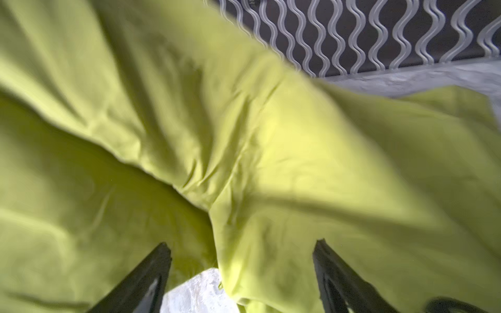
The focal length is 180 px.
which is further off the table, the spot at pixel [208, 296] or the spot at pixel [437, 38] The spot at pixel [437, 38] is higher.
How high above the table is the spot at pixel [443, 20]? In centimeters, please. It's 6.3 cm up.
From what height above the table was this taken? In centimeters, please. The camera is at 33.7 cm.
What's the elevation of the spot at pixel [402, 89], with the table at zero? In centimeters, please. It's 0.0 cm up.
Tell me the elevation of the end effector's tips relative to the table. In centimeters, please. The drop is 24.7 cm.
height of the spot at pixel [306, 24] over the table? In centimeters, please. It's 13.2 cm up.
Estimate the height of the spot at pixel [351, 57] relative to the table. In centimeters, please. Its height is 2.7 cm.
